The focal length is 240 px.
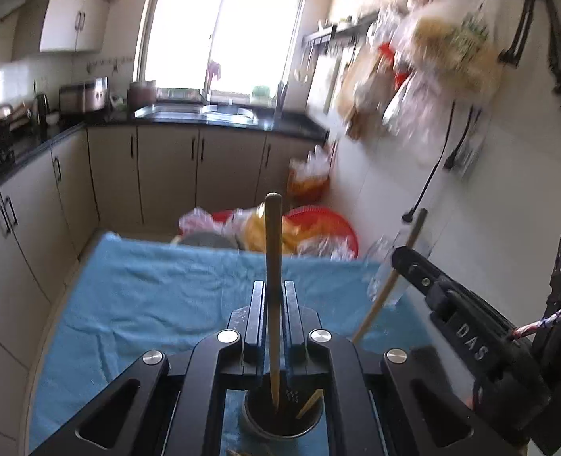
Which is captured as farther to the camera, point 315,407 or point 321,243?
point 321,243

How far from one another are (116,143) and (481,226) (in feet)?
5.343

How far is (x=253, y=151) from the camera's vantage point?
4.259 feet

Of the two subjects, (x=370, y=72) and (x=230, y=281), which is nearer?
(x=230, y=281)

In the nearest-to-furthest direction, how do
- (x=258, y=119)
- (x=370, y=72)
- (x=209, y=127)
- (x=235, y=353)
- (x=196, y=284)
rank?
(x=235, y=353) < (x=196, y=284) < (x=370, y=72) < (x=209, y=127) < (x=258, y=119)

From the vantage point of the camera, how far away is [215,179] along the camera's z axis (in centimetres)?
135.8

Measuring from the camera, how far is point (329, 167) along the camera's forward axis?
1156 millimetres

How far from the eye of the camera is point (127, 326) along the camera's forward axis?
30.7 cm

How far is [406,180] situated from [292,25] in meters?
1.535

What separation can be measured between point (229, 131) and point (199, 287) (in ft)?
3.337

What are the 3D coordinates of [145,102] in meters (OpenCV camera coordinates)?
(-0.904, -0.848, 1.301)

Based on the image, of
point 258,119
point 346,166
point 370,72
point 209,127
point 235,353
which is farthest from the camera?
point 258,119

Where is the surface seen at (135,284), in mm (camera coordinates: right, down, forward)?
(-261, 103, 376)

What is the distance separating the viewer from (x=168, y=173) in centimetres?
128.4

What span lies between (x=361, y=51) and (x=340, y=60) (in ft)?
1.198

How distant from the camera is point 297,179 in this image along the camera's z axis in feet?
3.942

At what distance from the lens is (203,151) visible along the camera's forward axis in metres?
1.249

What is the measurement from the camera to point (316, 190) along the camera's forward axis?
125.2 cm

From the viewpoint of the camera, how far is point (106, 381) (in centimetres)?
22.3

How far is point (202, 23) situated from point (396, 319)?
2042 mm

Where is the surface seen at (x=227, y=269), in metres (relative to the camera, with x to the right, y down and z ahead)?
(-0.105, 0.081, 0.468)

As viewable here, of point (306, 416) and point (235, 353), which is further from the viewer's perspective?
point (306, 416)

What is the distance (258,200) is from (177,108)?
0.818m
